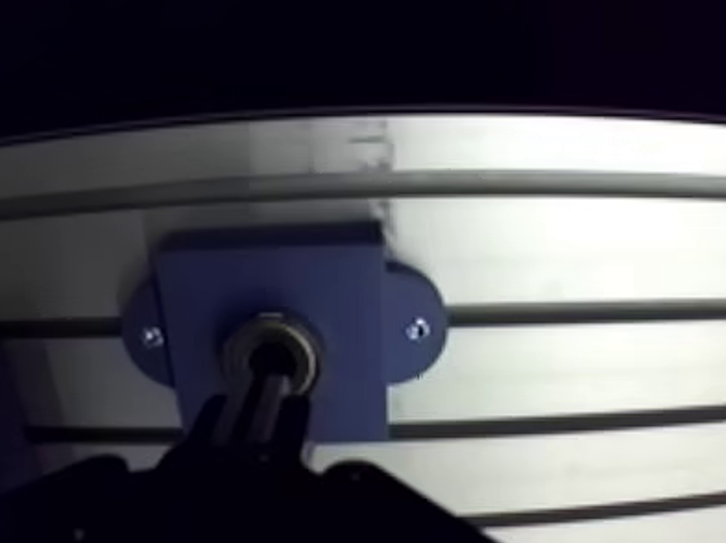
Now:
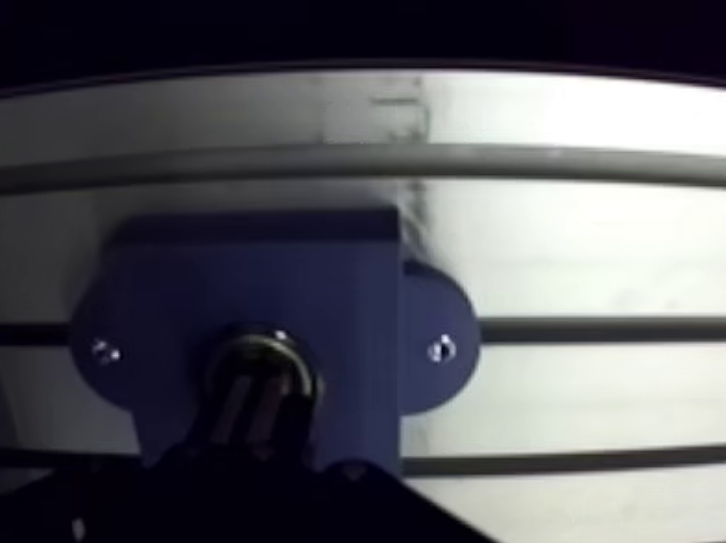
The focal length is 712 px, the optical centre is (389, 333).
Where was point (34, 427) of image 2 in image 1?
[82, 407]
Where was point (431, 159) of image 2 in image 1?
[398, 183]
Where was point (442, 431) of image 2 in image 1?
[420, 399]
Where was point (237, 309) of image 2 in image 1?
[254, 298]
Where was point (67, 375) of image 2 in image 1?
[119, 360]
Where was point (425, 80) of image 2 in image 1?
[389, 123]
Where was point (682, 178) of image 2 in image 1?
[599, 190]
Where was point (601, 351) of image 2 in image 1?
[541, 331]
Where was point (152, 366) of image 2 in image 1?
[187, 345]
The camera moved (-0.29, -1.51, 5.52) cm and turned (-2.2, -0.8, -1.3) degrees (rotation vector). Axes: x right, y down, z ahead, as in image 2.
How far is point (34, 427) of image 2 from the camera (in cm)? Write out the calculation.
Match in image 1: (82, 407)
Lens distortion: too large to triangulate
Depth ~ 21.9 cm
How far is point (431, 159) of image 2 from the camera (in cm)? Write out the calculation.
Match in image 1: (398, 183)
Lens distortion: small
With the camera's turn undone = (398, 183) rotated by (2.2, 0.8, 1.3) degrees = (412, 155)
Disparity in x = 412 - 431 = -19 px
Pixels from centre = 412 - 389 = 23 px
Depth = (focal length * move right - pixels from centre * move ahead) / disparity = (712 * (-0.29) - 23 * 5.52) / (-19) = (-206.48 - 126.96) / (-19) = -333.44 / (-19) = 17.5 cm
